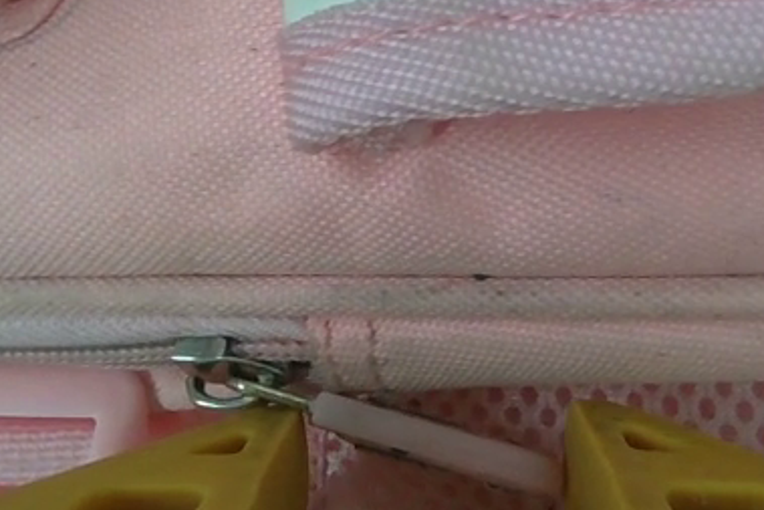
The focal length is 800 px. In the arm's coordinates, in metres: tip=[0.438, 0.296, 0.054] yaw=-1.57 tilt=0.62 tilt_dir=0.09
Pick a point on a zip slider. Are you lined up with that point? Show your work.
Zip slider: at (379, 430)
Where the gripper would land, going straight down: (436, 440)
Gap right in the image ~ -0.006 m
Gap up in the image ~ 0.003 m
Image right, in the arm's axes = (cos(yaw), sin(yaw)) = (cos(-1.57), sin(-1.57)) = (0.001, -1.000)
Image up, in the arm's axes = (-sin(yaw), cos(yaw)) = (1.000, 0.001)
Move = gap right * image right + gap up * image up = -0.006 * (0.001, -1.000) + 0.003 * (1.000, 0.001) = (0.003, 0.006) m
New position = tip + move = (0.438, 0.296) + (0.003, 0.006) = (0.441, 0.302) m
Distance to move = sqrt(0.003**2 + 0.006**2) = 0.007 m
Lined up (within 0.02 m)? 0.007 < 0.02, so yes
